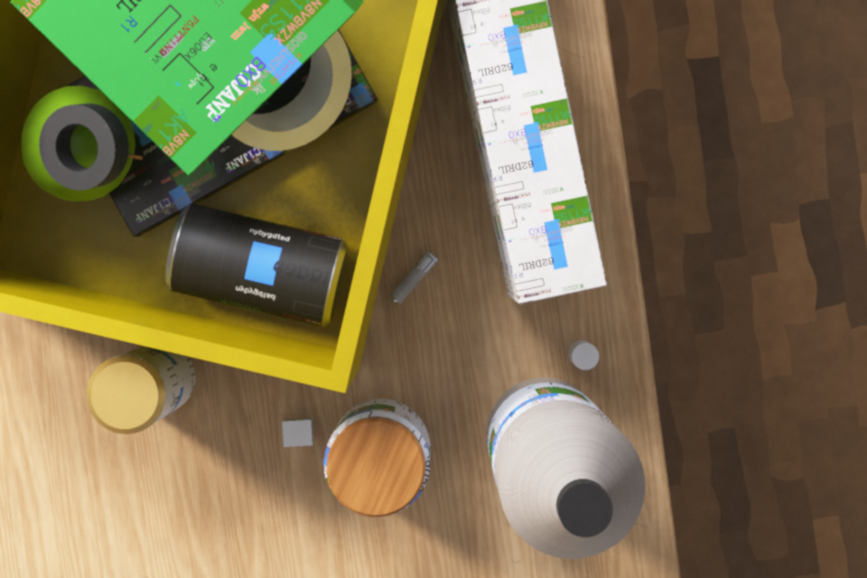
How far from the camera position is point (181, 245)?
1.050 m

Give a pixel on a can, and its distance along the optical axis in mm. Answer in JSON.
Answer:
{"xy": [256, 265], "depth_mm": 1050}

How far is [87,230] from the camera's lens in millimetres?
1115

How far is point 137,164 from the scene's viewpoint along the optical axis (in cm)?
109.2

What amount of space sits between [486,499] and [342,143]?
291 mm

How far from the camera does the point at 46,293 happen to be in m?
1.019

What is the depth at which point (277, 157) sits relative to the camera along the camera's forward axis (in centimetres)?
110.7

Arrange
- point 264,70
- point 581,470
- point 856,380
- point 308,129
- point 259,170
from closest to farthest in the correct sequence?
1. point 581,470
2. point 264,70
3. point 308,129
4. point 259,170
5. point 856,380

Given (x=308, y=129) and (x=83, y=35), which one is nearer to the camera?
(x=83, y=35)

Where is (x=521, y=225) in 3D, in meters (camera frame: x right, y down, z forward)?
(0.057, -0.041, 0.964)

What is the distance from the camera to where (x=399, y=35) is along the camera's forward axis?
1110 mm

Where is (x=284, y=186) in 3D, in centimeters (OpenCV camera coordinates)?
(-11.3, -7.7, 111.4)

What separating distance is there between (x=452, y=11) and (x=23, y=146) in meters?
0.313

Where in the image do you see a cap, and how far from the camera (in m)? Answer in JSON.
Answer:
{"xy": [583, 355], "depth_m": 1.090}

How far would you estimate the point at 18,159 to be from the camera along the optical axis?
1.113 meters

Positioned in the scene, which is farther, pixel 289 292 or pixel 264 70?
pixel 289 292

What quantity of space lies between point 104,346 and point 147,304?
1.88 inches

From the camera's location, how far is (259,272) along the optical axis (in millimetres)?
1050

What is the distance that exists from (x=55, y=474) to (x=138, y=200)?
0.220 meters
